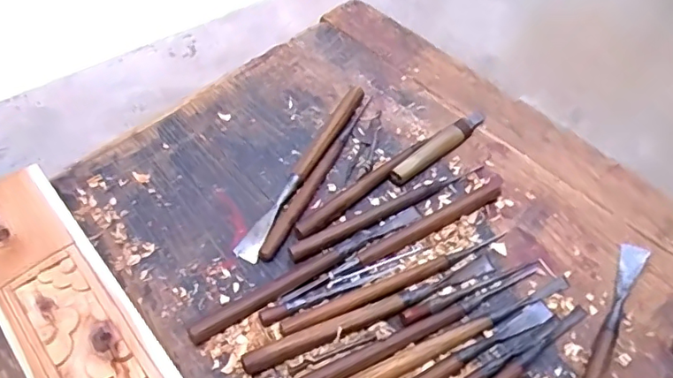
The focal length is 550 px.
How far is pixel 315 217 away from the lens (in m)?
0.568

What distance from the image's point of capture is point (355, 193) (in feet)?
1.928

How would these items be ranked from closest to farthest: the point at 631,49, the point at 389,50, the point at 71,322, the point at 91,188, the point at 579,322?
1. the point at 71,322
2. the point at 579,322
3. the point at 91,188
4. the point at 389,50
5. the point at 631,49

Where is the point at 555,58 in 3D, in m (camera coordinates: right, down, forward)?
(0.574, -0.345, 1.484)

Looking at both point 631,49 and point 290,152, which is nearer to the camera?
point 290,152

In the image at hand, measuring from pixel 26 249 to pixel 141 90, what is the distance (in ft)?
3.136

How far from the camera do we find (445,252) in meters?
0.556

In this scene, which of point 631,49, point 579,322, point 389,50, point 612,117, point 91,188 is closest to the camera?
point 579,322

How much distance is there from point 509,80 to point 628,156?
327 millimetres

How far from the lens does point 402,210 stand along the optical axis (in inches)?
22.99

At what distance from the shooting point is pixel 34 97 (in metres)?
1.327

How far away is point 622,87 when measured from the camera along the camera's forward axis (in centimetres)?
145.7

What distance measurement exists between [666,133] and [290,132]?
1118 mm

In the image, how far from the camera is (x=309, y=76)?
0.700 m

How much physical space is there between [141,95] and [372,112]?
927mm

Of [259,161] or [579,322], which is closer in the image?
[579,322]

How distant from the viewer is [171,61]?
1.417 metres

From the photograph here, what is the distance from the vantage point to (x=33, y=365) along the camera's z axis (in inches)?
17.60

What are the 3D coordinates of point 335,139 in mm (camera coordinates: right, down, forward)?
(-2, -57, 631)

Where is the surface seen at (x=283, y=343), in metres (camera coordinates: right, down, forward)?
(-0.047, 0.135, 0.482)

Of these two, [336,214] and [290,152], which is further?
[290,152]

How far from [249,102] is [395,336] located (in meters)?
0.336

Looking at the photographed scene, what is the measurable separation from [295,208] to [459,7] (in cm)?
116.2
